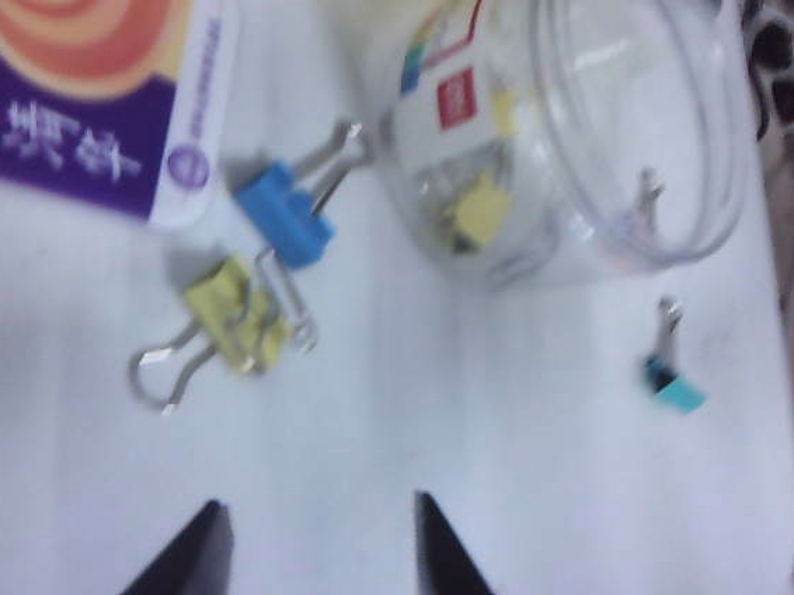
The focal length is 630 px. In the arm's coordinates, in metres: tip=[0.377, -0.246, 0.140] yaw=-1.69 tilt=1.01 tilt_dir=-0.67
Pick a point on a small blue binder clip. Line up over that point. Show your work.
Small blue binder clip: at (284, 209)
Going straight down, the gripper lands at: (160, 494)
Gap right in the image ~ 0.017 m
Gap up in the image ~ 0.068 m
Image right, in the arm's axes = (cos(yaw), sin(yaw)) = (cos(-1.69), sin(-1.69)) = (-0.119, -0.993)
Image up, in the arm's axes = (-sin(yaw), cos(yaw)) = (0.993, -0.119)
Move = gap right * image right + gap up * image up = 0.017 * (-0.119, -0.993) + 0.068 * (0.993, -0.119) = (0.066, -0.025) m
Goal = tip + move = (0.377, -0.246) + (0.066, -0.025) = (0.443, -0.271) m
Length of the move = sqrt(0.066**2 + (-0.025)**2) = 0.071 m
Lined up already (within 0.02 m)? 0.071 >= 0.02, so no
